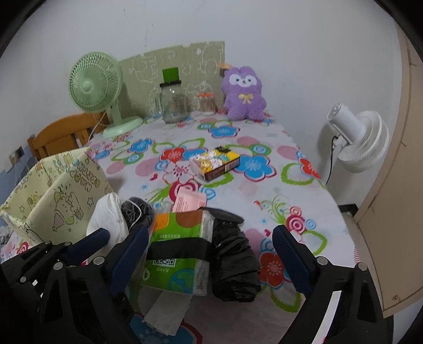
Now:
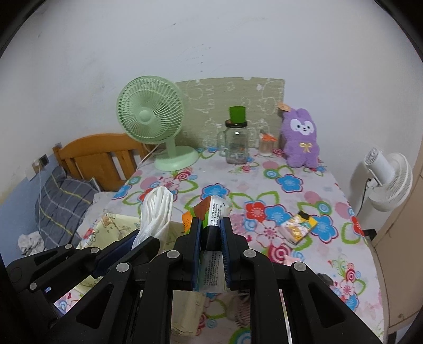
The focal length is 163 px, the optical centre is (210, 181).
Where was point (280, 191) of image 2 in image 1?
[208, 137]
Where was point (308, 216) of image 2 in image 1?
[228, 151]
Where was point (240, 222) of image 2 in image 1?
[153, 164]
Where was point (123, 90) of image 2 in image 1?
[72, 69]
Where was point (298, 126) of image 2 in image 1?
[237, 80]
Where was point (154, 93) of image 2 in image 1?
[93, 65]
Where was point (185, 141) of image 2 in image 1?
[134, 112]
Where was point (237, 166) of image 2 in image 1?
[174, 124]
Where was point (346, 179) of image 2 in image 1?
[311, 142]
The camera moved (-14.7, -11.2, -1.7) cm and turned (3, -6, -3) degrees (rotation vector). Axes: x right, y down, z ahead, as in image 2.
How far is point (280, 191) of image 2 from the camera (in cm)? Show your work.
In image 1: (208, 137)
Lens distortion: too large to triangulate
Depth by eye ≈ 41.2 cm
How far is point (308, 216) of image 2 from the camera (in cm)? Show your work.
In image 1: (228, 151)
Lens distortion: too large to triangulate
Depth by eye ≈ 29.8 cm
